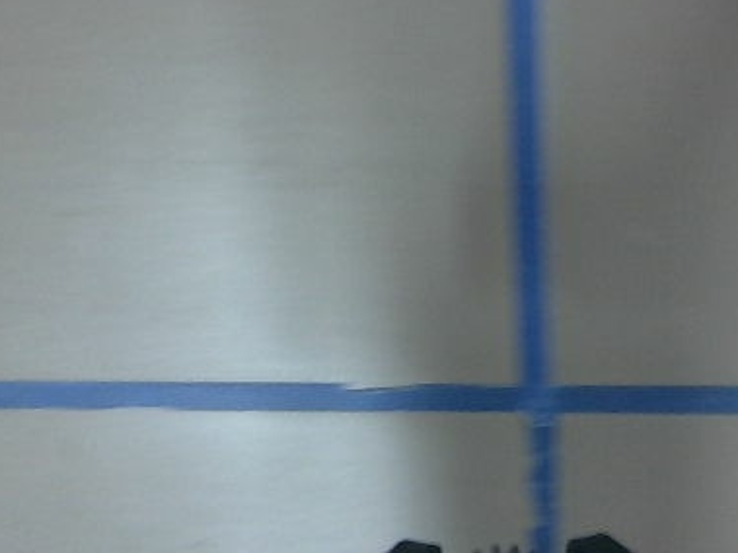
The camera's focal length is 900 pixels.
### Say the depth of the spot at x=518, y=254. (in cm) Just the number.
28.8

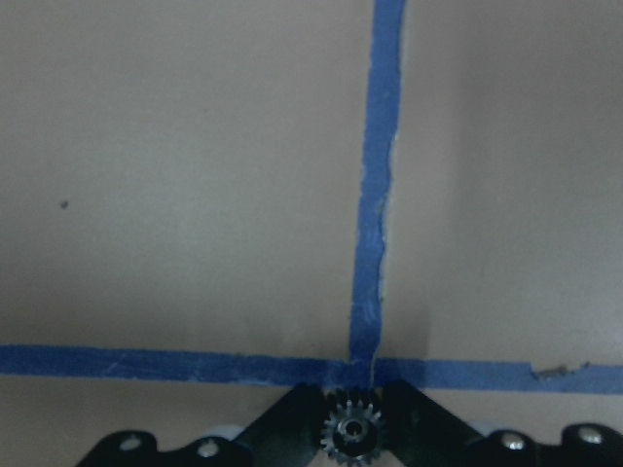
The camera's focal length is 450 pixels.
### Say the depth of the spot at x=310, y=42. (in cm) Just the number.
13.1

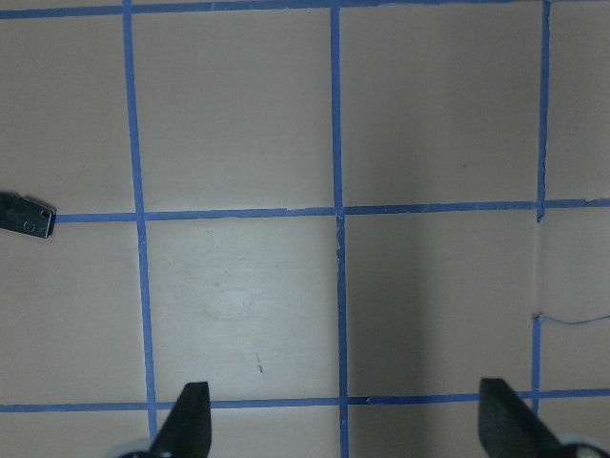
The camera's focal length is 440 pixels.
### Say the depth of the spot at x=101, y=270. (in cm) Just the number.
54.0

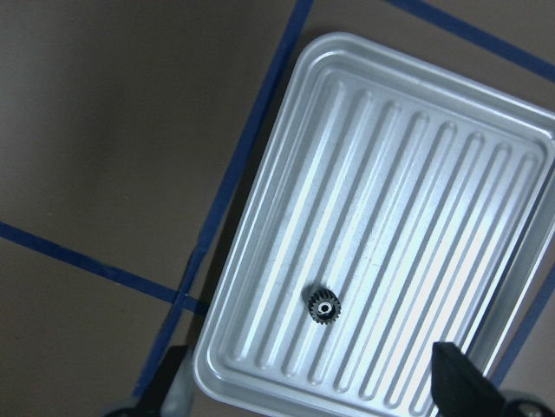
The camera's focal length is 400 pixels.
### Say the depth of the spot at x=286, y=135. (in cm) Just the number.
26.1

